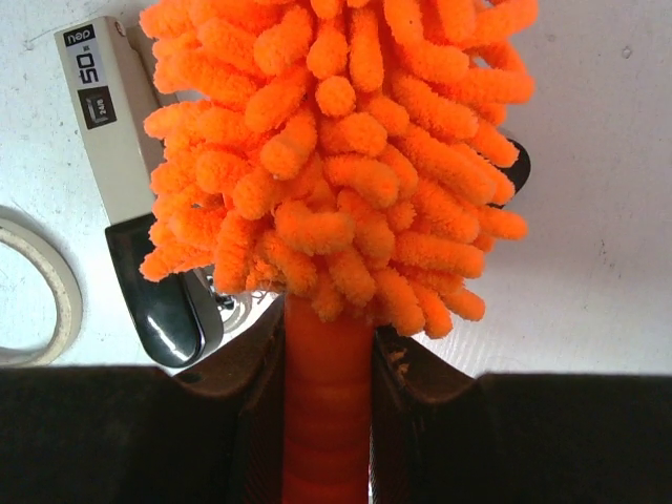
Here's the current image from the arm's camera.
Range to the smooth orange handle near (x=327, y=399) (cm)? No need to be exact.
Approx. 11 cm
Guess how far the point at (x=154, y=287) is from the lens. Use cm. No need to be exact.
Approx. 17 cm
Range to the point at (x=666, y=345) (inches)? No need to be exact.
Approx. 9 in
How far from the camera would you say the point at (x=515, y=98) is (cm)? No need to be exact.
Approx. 10 cm
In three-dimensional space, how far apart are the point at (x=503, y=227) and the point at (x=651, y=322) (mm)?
Approx. 169 mm
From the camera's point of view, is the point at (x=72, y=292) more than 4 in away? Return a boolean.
True
